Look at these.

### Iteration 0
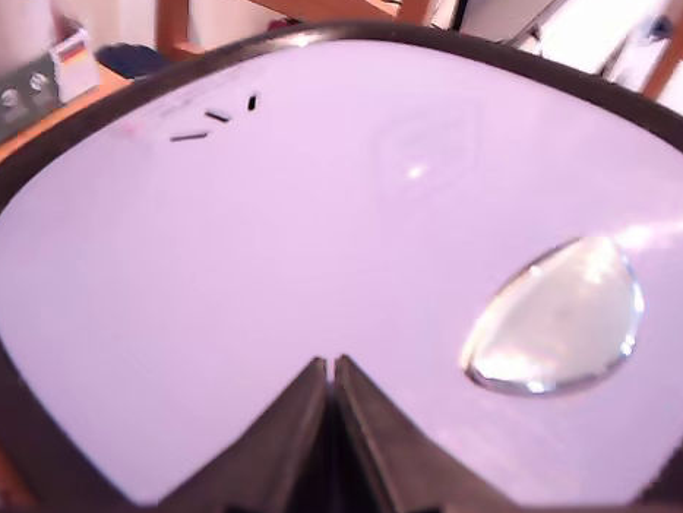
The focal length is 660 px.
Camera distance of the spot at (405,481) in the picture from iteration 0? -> The distance between the camera and the spot at (405,481) in the picture from iteration 0 comes out to 0.086 meters.

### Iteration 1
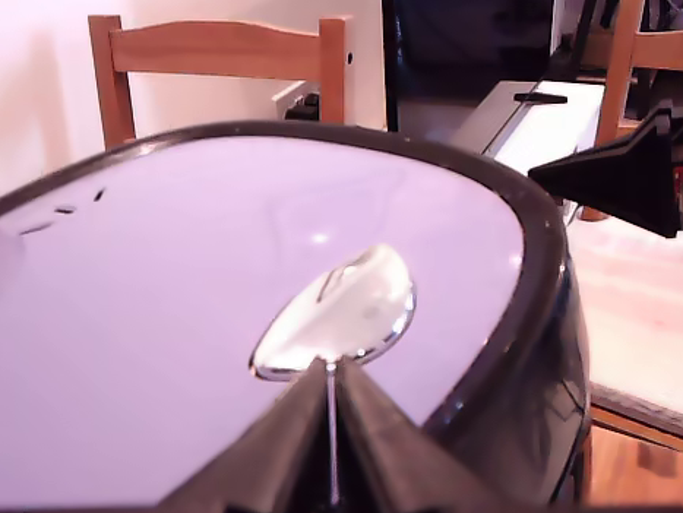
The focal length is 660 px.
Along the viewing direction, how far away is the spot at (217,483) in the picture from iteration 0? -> The spot at (217,483) in the picture from iteration 0 is at a depth of 0.086 meters.
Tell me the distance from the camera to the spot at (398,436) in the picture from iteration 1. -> The distance from the camera to the spot at (398,436) in the picture from iteration 1 is 0.098 meters.
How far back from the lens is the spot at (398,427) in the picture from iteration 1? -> Looking through the camera, the spot at (398,427) in the picture from iteration 1 is about 0.101 meters away.
